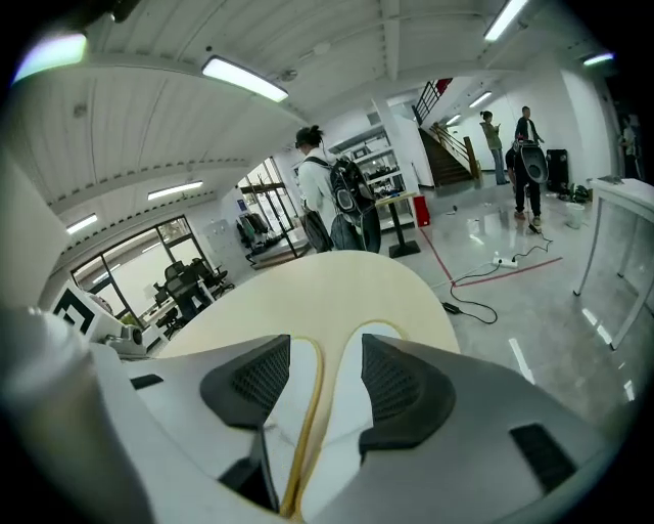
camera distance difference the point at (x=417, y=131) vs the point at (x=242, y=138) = 0.67 metres
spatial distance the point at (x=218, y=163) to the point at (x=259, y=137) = 1.13 metres
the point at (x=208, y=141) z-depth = 2.09 metres
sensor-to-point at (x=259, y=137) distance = 2.86 metres
